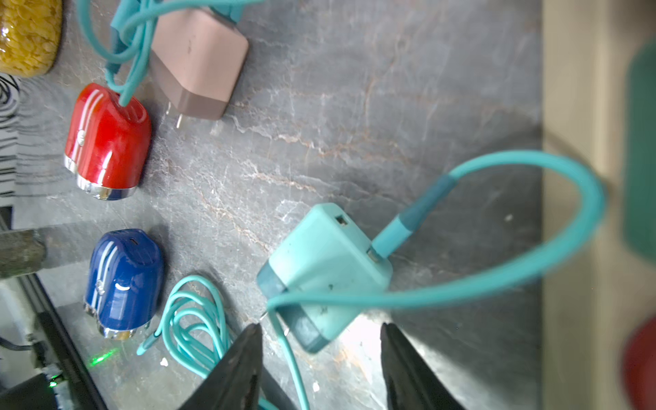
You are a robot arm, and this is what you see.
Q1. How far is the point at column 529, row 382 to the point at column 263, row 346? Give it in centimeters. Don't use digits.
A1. thirteen centimetres

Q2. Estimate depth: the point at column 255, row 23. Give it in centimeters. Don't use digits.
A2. twelve centimetres

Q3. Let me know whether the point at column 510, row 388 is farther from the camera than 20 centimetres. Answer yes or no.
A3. no

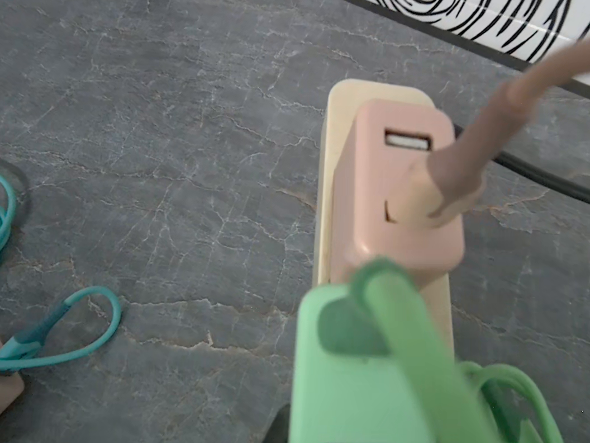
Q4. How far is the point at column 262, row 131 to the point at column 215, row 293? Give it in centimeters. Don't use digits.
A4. eleven centimetres

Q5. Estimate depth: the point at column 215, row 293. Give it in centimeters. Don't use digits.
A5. twenty-three centimetres

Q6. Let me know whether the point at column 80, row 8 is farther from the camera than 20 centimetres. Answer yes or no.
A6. yes

